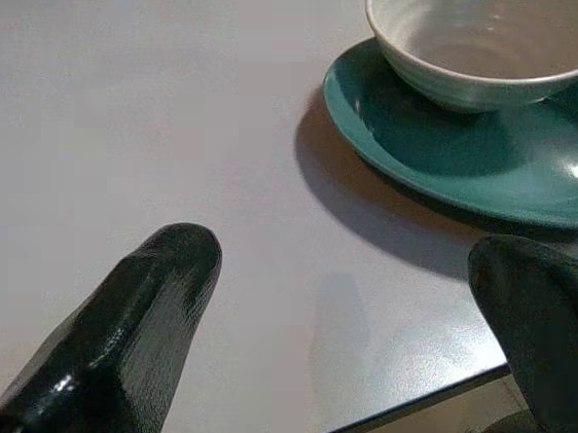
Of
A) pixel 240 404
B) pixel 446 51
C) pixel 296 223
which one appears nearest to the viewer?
pixel 240 404

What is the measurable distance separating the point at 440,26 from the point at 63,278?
27.2cm

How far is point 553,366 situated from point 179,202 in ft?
0.642

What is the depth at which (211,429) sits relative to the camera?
0.149 m

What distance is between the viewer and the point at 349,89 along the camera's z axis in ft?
0.860

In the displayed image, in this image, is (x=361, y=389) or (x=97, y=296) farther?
(x=361, y=389)

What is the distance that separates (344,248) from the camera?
205 mm

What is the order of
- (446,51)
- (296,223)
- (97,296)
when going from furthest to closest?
(446,51)
(296,223)
(97,296)

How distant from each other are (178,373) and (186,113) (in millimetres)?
242

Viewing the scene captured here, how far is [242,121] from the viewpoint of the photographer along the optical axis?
28.5cm

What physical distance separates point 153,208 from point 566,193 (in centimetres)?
22.5

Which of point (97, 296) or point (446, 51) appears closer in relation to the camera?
point (97, 296)

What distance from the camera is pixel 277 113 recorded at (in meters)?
0.287

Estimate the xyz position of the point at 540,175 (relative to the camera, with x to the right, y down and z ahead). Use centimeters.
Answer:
(14.4, -2.3, 23.3)

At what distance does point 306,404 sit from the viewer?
15.6 centimetres

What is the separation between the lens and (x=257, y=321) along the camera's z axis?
0.586 ft

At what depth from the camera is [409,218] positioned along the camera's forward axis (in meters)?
0.215

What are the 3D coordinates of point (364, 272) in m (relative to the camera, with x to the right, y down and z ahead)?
(0.035, 0.026, 0.195)

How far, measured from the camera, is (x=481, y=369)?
163mm

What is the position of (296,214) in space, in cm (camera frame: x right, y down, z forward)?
(0.4, -0.1, 22.1)

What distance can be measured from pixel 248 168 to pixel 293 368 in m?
0.125

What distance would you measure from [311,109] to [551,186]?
0.155 meters

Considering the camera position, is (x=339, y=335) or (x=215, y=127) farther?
(x=215, y=127)
